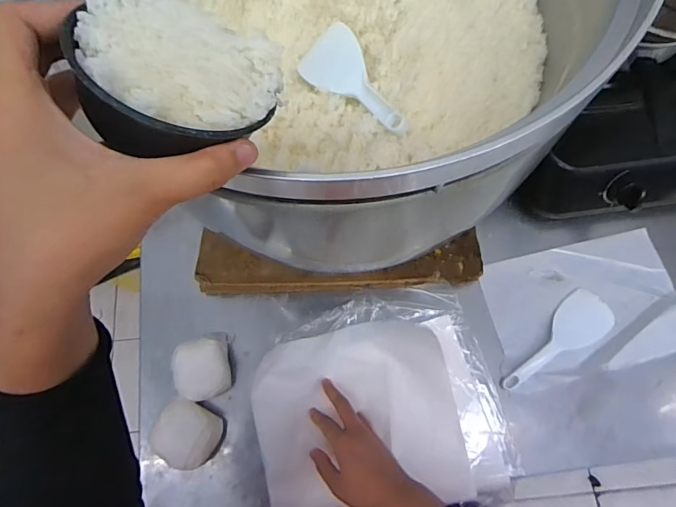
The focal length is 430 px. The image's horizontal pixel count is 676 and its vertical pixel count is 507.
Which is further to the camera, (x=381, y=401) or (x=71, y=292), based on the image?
(x=381, y=401)

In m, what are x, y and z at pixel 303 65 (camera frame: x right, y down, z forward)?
(-0.039, -0.211, 0.479)

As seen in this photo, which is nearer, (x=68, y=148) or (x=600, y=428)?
(x=68, y=148)

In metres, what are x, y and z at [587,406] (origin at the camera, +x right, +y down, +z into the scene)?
(0.338, 0.207, 0.578)

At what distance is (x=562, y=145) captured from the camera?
1.982 feet

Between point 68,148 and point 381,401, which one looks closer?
point 68,148

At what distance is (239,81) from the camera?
21.2 centimetres

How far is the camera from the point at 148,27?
0.643 feet

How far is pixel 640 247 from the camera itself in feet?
2.131

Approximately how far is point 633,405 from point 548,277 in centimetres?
19.7

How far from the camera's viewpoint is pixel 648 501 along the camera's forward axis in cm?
128.9

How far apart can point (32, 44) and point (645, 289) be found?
0.744 meters

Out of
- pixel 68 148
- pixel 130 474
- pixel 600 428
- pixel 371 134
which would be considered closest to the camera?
pixel 68 148

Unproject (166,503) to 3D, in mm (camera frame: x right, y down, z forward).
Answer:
(-223, 325, 555)

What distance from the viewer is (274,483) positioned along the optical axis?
20.92 inches

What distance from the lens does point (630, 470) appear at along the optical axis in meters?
1.308

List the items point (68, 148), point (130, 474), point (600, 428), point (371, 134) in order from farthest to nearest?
point (600, 428)
point (371, 134)
point (130, 474)
point (68, 148)

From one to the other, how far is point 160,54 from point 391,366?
49.2cm

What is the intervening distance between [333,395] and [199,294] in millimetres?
254

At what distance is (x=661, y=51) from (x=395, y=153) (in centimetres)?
42.3

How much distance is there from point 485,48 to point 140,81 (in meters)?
0.345

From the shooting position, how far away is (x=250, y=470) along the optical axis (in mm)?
572

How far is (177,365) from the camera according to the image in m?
0.566
